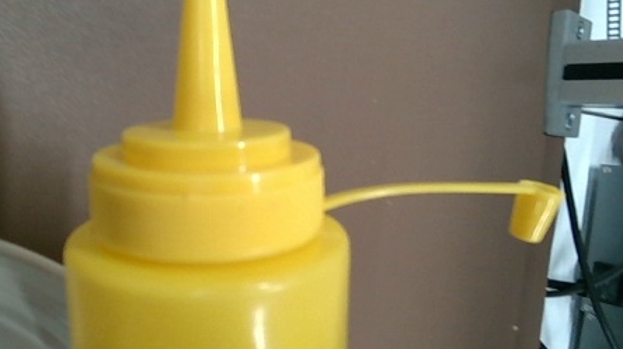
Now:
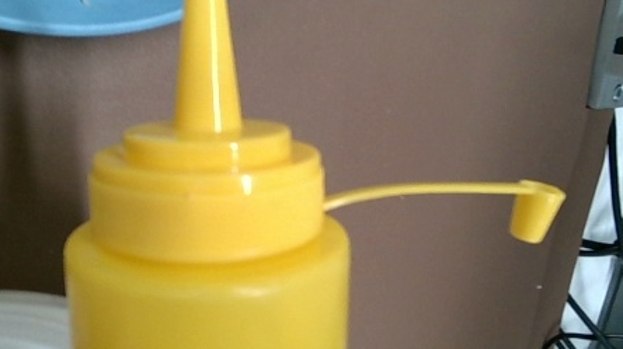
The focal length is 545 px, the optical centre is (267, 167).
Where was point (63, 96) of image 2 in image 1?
[28, 4]
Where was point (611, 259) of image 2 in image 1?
[570, 305]
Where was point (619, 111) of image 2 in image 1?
[569, 143]
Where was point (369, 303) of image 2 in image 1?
[357, 328]
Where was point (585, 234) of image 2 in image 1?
[549, 274]
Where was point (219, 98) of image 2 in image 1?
moved
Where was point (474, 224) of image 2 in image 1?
[454, 246]
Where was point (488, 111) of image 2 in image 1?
[461, 121]
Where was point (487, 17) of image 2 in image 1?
[456, 23]
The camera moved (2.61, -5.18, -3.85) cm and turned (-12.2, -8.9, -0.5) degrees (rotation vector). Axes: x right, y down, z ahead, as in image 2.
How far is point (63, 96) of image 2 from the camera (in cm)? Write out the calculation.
Same point in image 1: (28, 4)
Lens distortion: small
Without the rotation = (28, 4) rotated by (12.2, 8.9, 0.5) degrees = (109, -122)
Parallax in y = -122 − 96 = -218 px
Pixels from centre = -122 − 167 = -289 px
Depth = (focal length × move down − pixels from centre × move ahead) ÷ parallax = (545 × (-5.18) − (-289) × (-3.85)) ÷ (-218) = (-2823.1 − 1112.65) ÷ (-218) = -3935.75 ÷ (-218) = 18.1 cm
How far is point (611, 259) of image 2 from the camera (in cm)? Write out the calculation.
Same point in image 1: (570, 305)
Lens distortion: small
Without the rotation = (570, 305) rotated by (12.2, 8.9, 0.5) degrees = (679, 197)
Parallax in x = 679 − 611 = 68 px
Pixels from centre = 679 − 267 = 412 px
Depth = (focal length × move right − pixels from centre × move ahead) ÷ parallax = (545 × 2.61 − 412 × (-3.85)) ÷ 68 = (1422.45 − (-1586.2)) ÷ 68 = 3008.65 ÷ 68 = 44.2 cm
